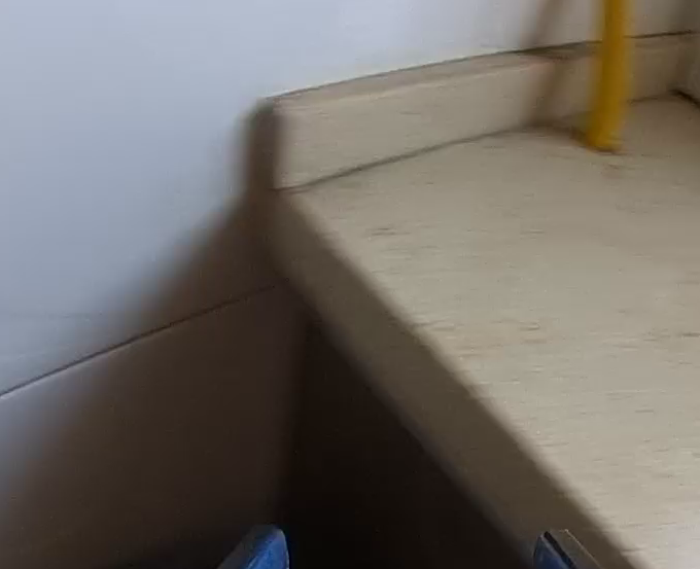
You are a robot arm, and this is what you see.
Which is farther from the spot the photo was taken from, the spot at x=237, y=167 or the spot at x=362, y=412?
spot at x=362, y=412
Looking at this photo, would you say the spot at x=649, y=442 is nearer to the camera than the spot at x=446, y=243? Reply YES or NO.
YES
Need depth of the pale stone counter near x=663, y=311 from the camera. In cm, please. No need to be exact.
32
